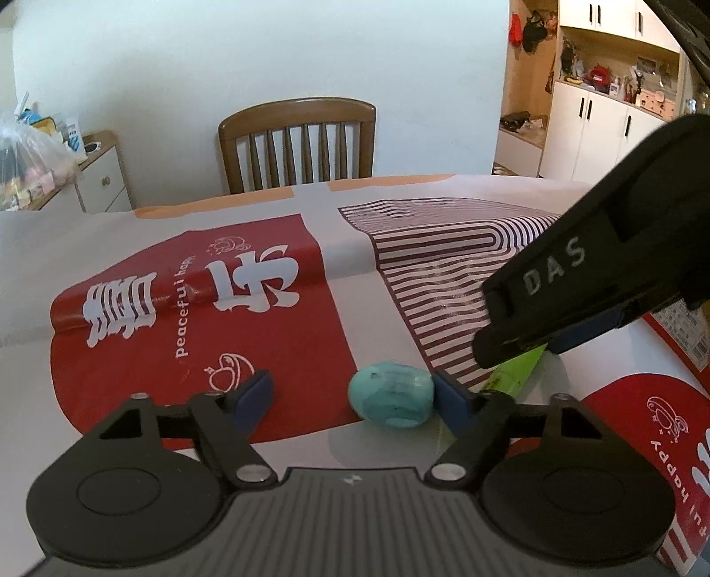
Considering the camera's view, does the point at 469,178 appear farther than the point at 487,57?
No

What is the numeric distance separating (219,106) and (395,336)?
902 mm

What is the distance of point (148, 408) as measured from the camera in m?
0.080

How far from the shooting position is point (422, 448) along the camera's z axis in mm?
138

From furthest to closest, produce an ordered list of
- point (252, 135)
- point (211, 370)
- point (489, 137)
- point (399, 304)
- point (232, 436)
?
1. point (489, 137)
2. point (252, 135)
3. point (399, 304)
4. point (211, 370)
5. point (232, 436)

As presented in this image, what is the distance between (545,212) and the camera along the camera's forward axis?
30.1cm

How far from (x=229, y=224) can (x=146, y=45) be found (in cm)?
81.5

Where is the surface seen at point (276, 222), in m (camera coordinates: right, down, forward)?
(-0.068, -0.067, 0.294)

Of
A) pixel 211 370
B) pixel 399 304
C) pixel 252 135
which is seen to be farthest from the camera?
pixel 252 135

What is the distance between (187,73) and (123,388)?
90.9 centimetres

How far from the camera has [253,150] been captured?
33.37 inches

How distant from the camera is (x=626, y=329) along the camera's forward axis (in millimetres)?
189

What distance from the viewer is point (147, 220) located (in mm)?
310

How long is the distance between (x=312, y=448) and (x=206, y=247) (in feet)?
0.620

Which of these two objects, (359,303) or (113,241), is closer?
(359,303)

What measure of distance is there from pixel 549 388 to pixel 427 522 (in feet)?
0.479

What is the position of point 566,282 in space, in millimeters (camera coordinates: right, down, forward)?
(55, -3, 72)

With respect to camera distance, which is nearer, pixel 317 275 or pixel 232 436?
pixel 232 436

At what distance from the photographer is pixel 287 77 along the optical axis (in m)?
0.780

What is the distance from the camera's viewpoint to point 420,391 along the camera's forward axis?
14.0 cm

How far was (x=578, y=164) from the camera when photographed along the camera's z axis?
179.0cm

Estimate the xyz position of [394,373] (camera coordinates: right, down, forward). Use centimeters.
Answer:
(2.0, 3.5, 14.7)

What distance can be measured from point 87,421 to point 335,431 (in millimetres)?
142
